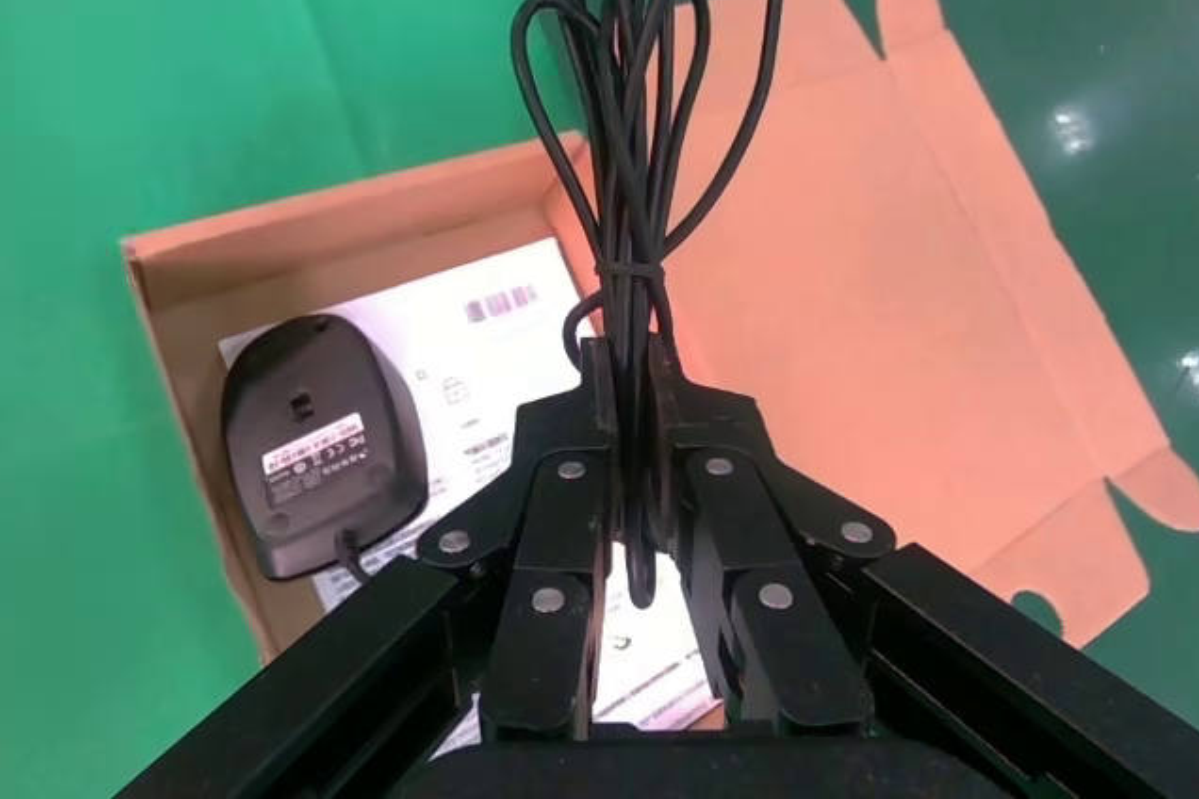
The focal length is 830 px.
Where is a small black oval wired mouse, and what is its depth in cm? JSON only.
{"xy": [321, 411], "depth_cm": 23.1}
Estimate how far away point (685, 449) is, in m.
0.120
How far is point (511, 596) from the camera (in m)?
0.090
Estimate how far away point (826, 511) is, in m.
0.106
